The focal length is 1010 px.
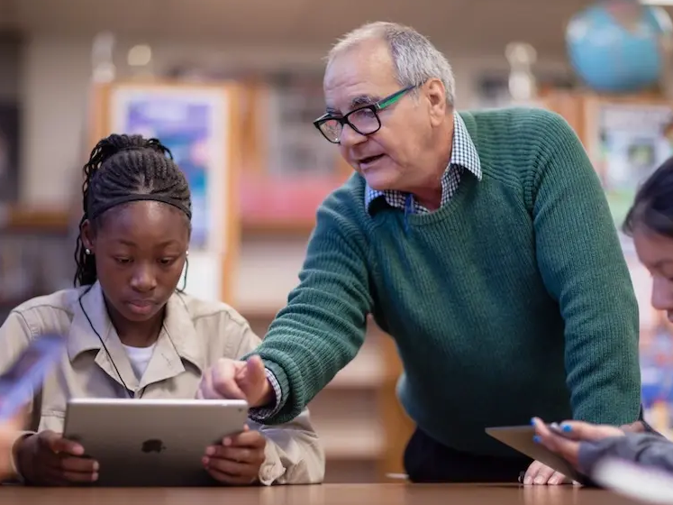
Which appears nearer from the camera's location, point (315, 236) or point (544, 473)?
point (544, 473)

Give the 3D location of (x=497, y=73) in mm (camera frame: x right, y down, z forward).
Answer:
(1141, -1266, 7186)

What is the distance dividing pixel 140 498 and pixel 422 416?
93cm

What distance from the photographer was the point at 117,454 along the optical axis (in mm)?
1450

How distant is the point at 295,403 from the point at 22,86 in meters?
5.66

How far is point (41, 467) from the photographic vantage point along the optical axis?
1.46m

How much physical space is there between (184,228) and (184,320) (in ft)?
0.61

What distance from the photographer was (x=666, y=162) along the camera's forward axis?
1.60m

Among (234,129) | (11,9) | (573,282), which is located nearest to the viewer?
(573,282)

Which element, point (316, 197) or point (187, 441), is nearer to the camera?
point (187, 441)

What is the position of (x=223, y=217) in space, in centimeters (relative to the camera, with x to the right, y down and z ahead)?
(-48, -15, 432)

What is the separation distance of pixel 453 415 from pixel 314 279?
0.39 meters

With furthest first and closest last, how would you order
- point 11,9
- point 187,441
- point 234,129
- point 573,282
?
point 11,9 → point 234,129 → point 573,282 → point 187,441

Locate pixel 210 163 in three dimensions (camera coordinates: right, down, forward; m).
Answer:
(-0.54, -0.38, 4.35)

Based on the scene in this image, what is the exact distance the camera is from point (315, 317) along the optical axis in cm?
184

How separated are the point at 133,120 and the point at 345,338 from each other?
8.87 ft

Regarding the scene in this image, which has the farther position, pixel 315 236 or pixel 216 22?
pixel 216 22

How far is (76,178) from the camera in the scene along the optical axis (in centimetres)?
637

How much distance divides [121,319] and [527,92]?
3.06m

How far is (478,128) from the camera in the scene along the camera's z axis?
1957 mm

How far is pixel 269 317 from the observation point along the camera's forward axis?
4.59 metres

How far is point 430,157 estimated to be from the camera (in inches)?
72.6

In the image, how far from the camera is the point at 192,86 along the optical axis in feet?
14.3
